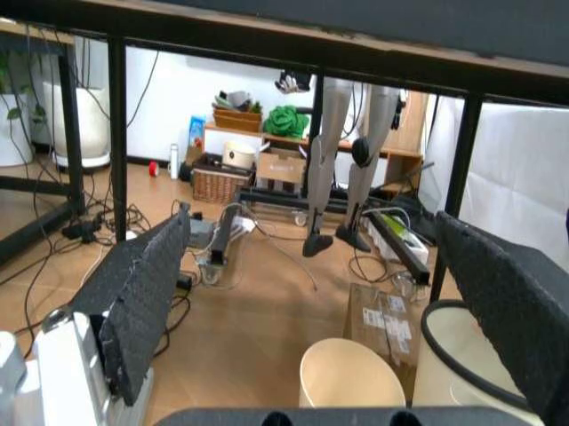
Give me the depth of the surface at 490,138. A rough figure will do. Roughly 5 ft.
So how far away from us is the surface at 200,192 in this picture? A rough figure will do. Maybe 7 ft.
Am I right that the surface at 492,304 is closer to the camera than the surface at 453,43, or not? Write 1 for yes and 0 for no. 1
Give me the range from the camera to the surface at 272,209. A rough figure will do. Looks like 7 ft.
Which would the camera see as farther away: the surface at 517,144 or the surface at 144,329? The surface at 517,144 is further.
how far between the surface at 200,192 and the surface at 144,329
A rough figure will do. The distance is about 7 ft.
